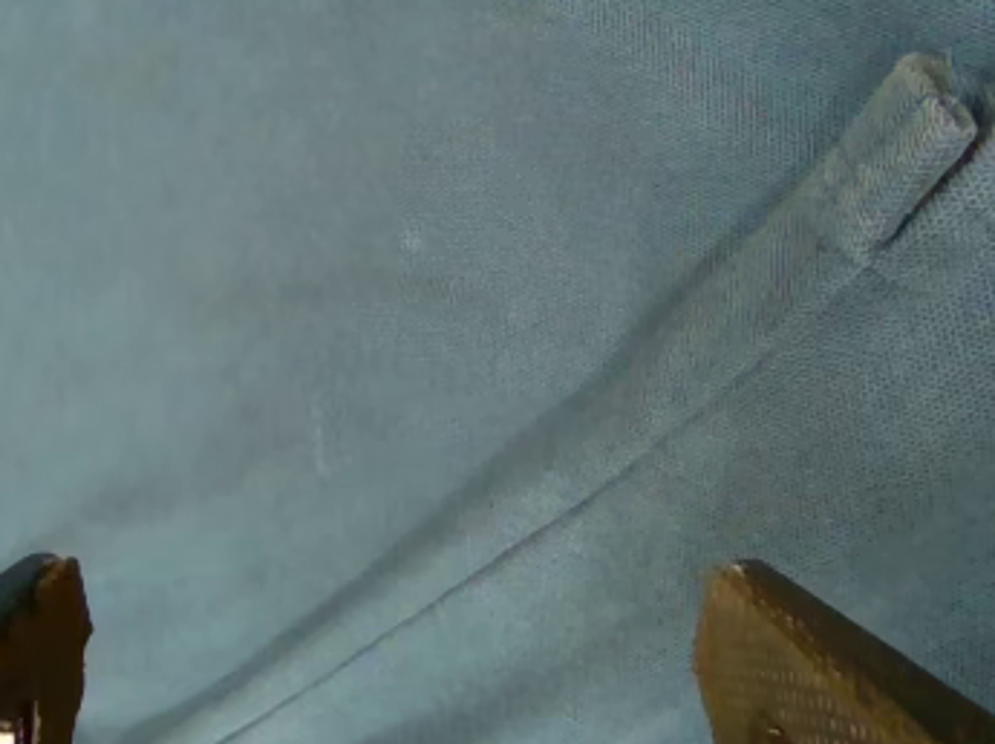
In a straight line, how far is the cloth at (387, 211) from the fingertips?
around 13.6 centimetres

